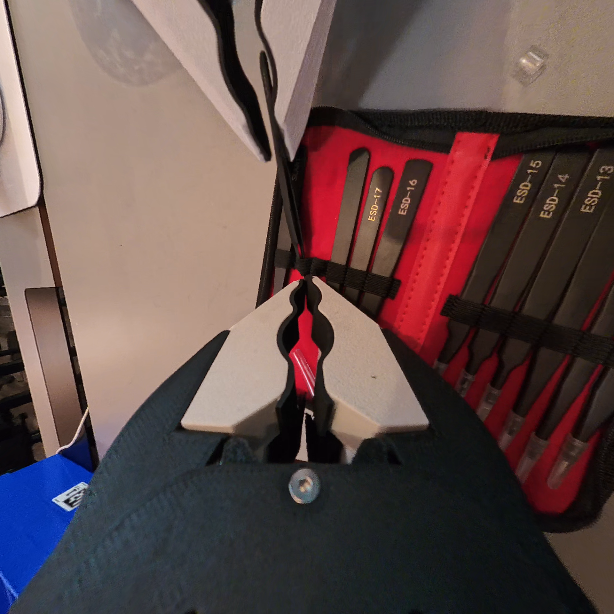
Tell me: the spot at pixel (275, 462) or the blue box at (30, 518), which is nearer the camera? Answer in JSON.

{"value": "spot at pixel (275, 462)"}

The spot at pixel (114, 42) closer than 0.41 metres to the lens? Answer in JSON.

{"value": true}

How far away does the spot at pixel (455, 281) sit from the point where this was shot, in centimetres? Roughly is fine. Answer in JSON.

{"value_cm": 12}

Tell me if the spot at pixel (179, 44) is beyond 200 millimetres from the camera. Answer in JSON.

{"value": false}

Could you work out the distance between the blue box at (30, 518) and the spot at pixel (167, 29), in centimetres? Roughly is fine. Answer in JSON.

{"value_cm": 44}

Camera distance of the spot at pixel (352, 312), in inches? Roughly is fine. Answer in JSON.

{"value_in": 4}

